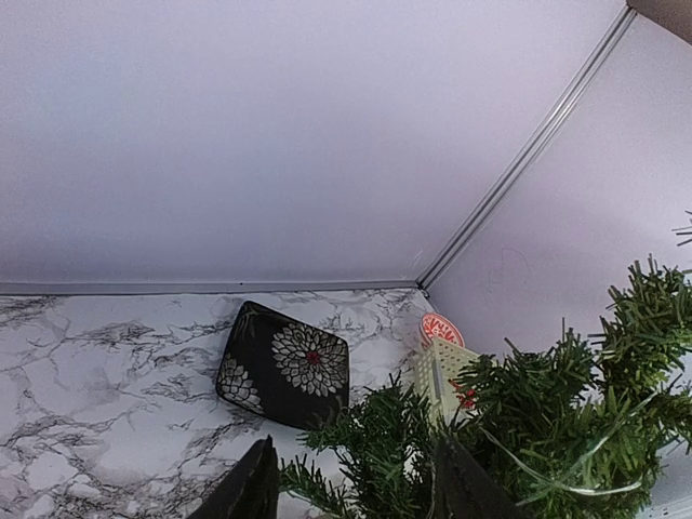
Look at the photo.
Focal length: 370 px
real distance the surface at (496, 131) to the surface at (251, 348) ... 0.634 m
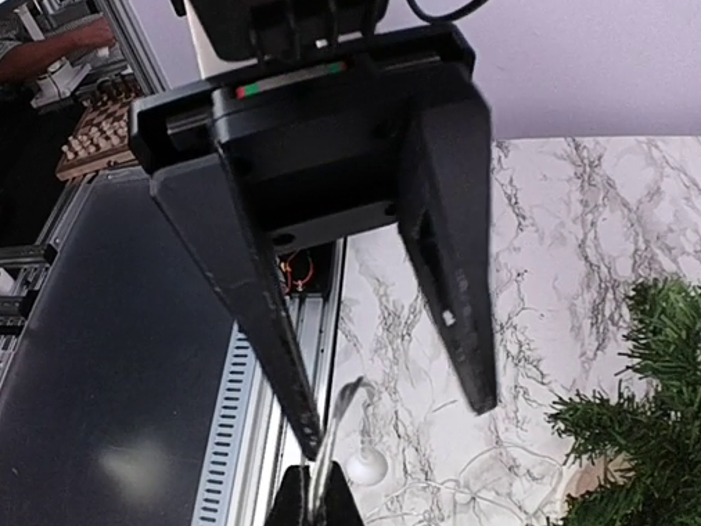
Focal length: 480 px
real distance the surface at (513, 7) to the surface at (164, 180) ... 0.619 m
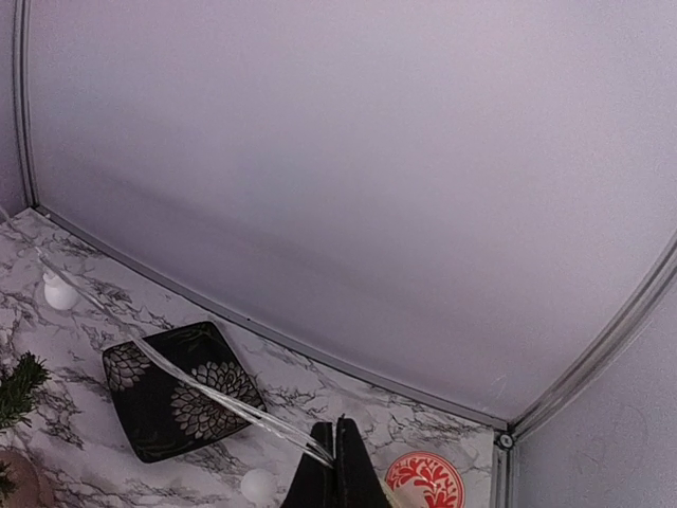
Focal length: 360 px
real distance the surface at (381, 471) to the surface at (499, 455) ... 0.236 m
